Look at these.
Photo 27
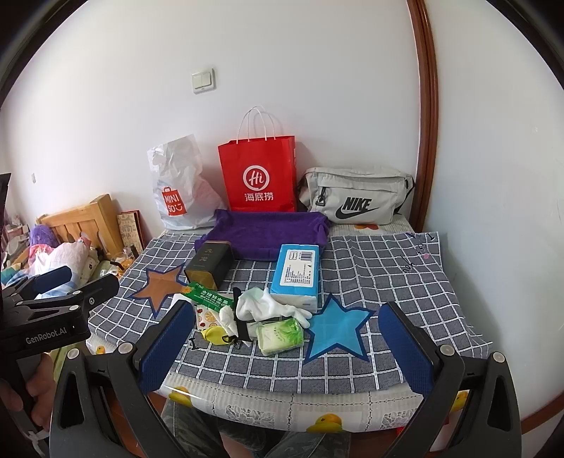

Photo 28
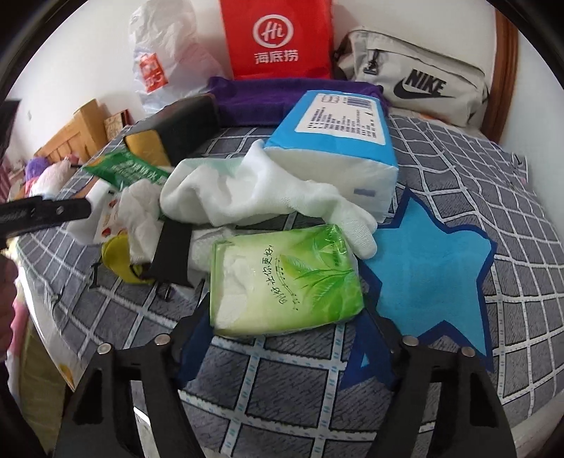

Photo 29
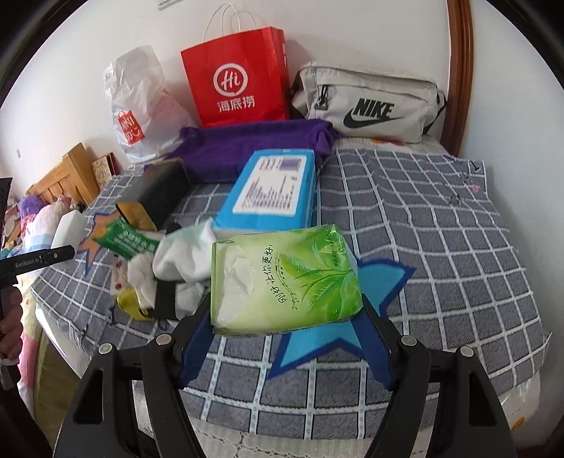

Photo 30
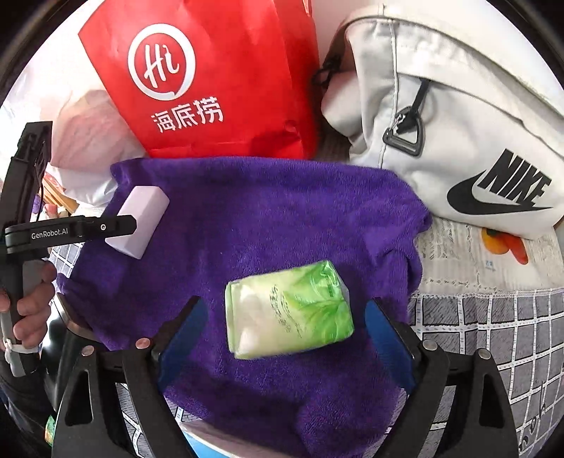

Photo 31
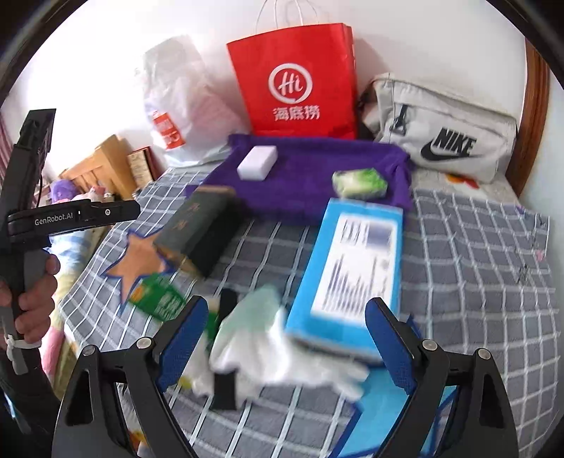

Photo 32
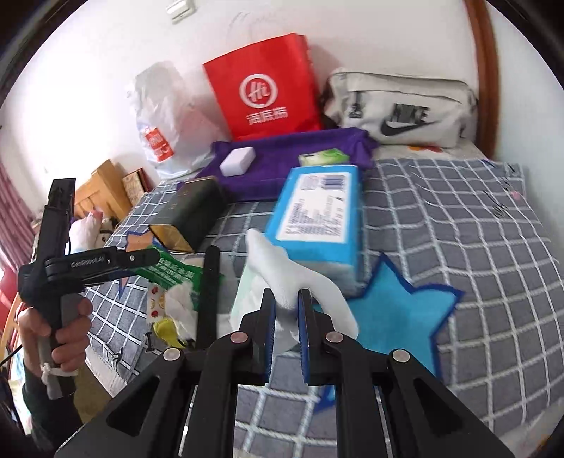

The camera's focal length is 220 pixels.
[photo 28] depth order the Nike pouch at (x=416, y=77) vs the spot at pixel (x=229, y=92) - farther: The spot at pixel (x=229, y=92).
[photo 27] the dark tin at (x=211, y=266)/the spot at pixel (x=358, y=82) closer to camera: The dark tin at (x=211, y=266).
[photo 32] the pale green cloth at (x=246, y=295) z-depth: 5.9 in.
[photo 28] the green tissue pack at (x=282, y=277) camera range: 4.1 in.
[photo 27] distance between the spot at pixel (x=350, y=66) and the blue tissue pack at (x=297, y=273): 27.3 in.
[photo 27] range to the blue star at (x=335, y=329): 14.6 in.
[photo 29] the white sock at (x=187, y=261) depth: 7.6 in.
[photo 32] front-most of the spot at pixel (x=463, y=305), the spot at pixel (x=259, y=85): The spot at pixel (x=463, y=305).
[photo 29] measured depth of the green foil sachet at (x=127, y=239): 8.5 in.
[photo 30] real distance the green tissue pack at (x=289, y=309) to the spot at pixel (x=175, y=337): 2.8 in.
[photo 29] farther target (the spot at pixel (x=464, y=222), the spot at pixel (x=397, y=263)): The spot at pixel (x=464, y=222).
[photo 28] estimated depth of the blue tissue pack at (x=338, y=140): 5.0 in.
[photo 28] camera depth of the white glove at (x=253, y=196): 4.5 in.
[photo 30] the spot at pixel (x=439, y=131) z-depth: 4.5 in.
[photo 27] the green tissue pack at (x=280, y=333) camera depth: 13.8 in.
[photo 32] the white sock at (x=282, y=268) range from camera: 5.4 in.
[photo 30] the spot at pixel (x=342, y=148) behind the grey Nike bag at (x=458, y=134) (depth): 5.0 in.
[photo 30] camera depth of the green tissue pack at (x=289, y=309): 5.0 in.
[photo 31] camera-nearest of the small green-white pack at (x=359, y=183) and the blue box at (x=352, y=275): The blue box.
